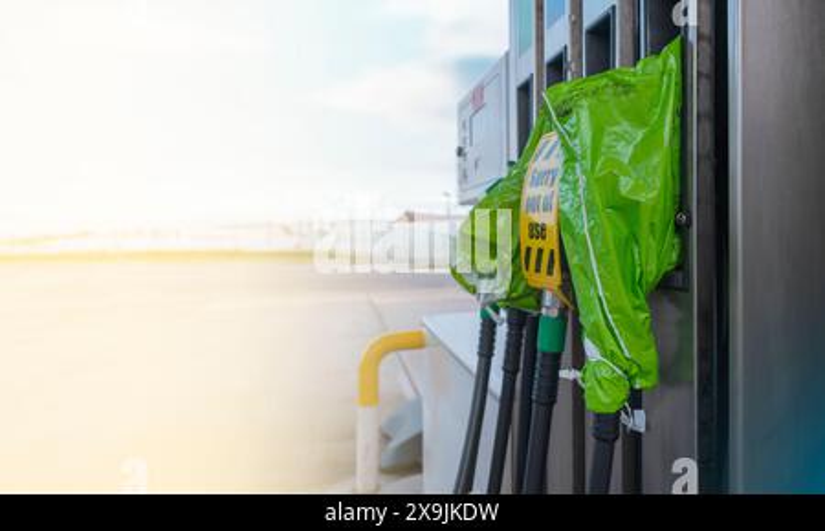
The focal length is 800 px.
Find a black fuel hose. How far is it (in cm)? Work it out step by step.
Pixel: (506, 398)
Edge pixels: (494, 493), (517, 310)
Span in the image = sqrt((517 - 494)^2 + (493 - 310)^2) = 184 px
Physical span ≈ 28.8 cm
Depth = focal length * physical span / span in the image = 800 * 28.8 / 184 = 125.2 cm
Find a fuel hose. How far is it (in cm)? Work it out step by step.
Pixel: (477, 403)
Edge pixels: (462, 493), (492, 308)
Span in the image = sqrt((492 - 462)^2 + (493 - 308)^2) = 187 px
Physical span ≈ 33.3 cm
Depth = focal length * physical span / span in the image = 800 * 33.3 / 187 = 142.5 cm
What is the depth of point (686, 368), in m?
0.989
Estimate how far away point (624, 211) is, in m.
0.953
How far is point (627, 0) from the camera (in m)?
1.051
